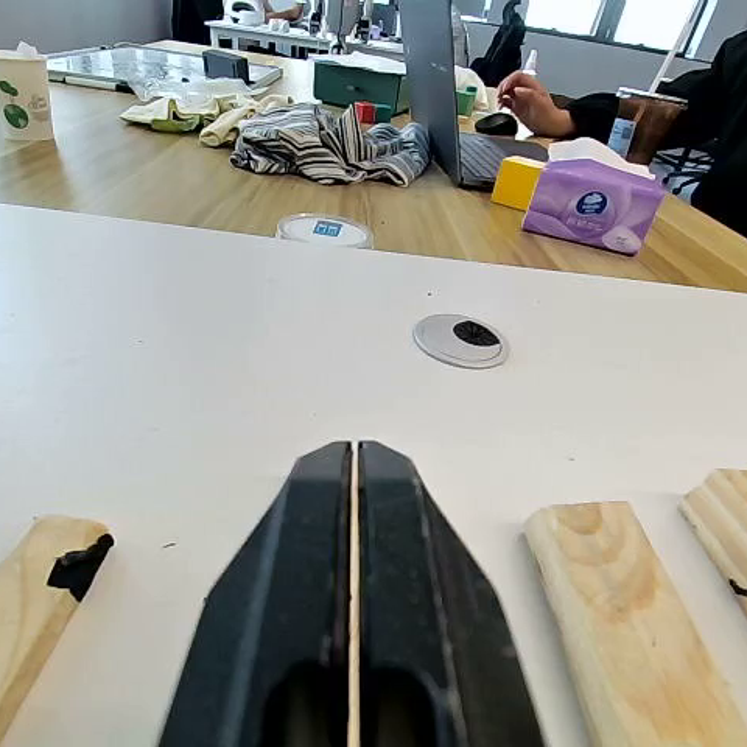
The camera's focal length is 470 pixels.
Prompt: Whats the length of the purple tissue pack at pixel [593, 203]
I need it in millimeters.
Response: 116 millimeters

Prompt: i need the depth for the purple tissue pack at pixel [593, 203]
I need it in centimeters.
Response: 47.5 centimeters

